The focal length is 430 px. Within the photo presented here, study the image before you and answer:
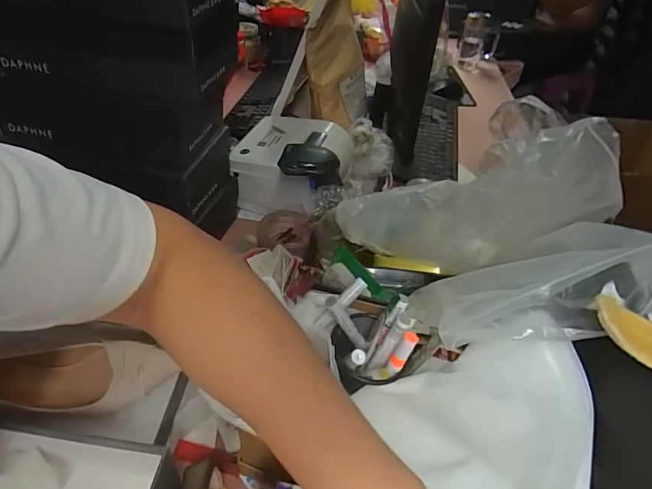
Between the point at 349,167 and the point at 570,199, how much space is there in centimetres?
47.4

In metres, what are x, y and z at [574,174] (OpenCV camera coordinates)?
(0.212, -0.061, 0.382)

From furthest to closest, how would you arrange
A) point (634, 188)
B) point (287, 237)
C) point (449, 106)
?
point (634, 188)
point (449, 106)
point (287, 237)

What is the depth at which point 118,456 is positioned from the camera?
0.48m

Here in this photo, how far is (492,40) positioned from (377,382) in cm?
135.8

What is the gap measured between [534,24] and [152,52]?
158.5cm

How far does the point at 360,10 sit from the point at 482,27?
397 mm

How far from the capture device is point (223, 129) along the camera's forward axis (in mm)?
682

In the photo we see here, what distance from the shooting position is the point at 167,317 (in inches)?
10.67

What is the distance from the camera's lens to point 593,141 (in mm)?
365

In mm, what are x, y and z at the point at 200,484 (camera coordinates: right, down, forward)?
(-131, 246, 450)

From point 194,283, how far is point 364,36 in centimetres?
133.4

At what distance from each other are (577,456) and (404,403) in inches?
5.69

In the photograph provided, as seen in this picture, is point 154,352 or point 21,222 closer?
point 21,222

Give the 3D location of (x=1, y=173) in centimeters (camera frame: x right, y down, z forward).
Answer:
(-15.4, -3.4, 18.8)

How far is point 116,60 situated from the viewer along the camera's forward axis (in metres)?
0.50

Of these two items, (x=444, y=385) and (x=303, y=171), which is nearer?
(x=444, y=385)

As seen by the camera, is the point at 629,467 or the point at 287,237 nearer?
the point at 629,467

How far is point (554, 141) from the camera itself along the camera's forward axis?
394 millimetres

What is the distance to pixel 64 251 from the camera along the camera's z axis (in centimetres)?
20.8

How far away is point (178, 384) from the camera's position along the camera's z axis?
49.5 centimetres

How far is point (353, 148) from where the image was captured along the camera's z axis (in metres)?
0.84

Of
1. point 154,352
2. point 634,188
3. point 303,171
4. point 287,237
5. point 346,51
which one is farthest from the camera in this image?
point 634,188
